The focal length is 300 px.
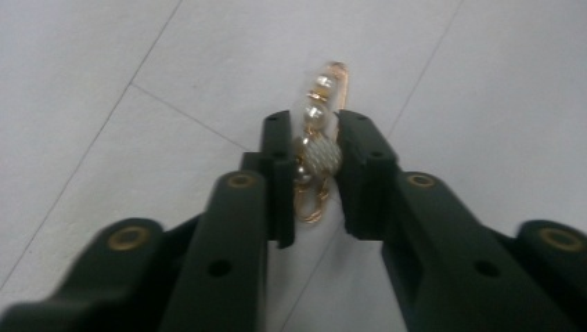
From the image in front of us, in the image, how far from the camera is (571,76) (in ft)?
0.373

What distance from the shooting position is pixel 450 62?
0.113 metres

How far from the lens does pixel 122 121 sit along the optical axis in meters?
0.111

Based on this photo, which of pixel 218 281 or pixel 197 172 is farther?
pixel 197 172

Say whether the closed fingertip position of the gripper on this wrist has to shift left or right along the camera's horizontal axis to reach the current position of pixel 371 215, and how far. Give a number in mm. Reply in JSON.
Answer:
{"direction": "right", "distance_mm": 18}

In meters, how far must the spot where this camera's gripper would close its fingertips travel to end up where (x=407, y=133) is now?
0.039

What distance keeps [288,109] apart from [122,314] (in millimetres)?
82

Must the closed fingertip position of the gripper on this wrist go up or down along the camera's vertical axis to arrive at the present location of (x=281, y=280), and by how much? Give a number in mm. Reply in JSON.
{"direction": "down", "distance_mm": 46}

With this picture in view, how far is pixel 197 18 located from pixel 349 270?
0.359 feet

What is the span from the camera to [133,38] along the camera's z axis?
112 millimetres

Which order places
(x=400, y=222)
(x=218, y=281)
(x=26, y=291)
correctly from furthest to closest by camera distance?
(x=26, y=291) → (x=400, y=222) → (x=218, y=281)

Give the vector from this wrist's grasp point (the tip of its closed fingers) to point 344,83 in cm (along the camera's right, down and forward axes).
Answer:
(1.4, -2.6, 0.4)

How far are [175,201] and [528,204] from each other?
0.130 metres

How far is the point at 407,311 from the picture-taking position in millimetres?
68

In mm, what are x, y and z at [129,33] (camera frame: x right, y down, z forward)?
(-62, -50, 112)

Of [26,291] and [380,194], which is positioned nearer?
[380,194]

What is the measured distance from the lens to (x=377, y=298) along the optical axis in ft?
0.354

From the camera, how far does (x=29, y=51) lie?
11.2cm

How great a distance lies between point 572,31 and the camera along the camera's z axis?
0.114m

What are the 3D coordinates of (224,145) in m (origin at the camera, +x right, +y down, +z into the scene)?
(-0.025, -0.007, 0.111)

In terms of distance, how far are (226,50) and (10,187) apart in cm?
9.3

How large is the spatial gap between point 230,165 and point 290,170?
37mm

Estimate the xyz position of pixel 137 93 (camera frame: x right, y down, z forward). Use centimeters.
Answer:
(-5.8, -2.7, 11.1)

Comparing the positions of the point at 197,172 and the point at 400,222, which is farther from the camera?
the point at 197,172

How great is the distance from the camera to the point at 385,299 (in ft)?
0.354

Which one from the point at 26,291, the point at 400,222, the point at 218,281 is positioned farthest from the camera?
the point at 26,291

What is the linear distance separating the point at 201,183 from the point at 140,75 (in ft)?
0.153
